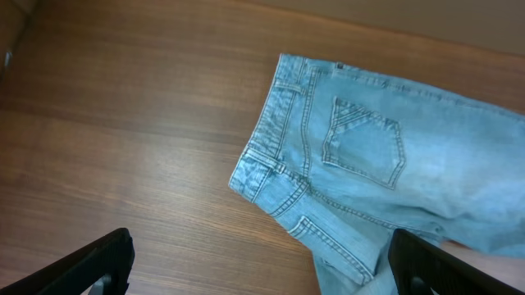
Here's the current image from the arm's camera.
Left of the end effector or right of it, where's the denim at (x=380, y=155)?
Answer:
Right.
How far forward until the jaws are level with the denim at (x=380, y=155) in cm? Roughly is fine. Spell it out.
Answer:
Twenty-eight centimetres.
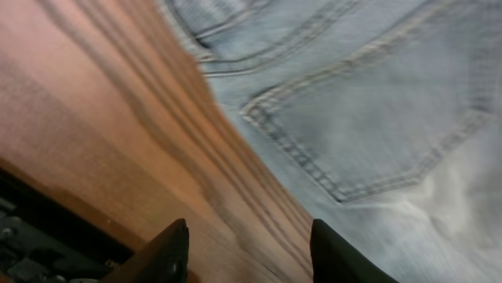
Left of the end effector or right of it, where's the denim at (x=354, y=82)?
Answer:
Right.
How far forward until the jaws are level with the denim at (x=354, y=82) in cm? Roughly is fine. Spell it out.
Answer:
Nine centimetres.
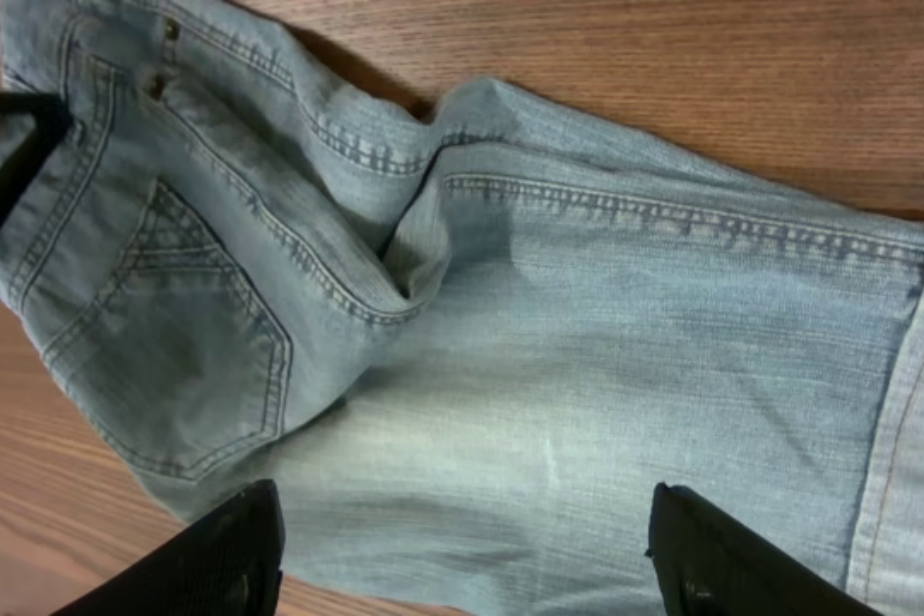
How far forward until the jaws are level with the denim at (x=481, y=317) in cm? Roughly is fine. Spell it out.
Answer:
Fifteen centimetres.
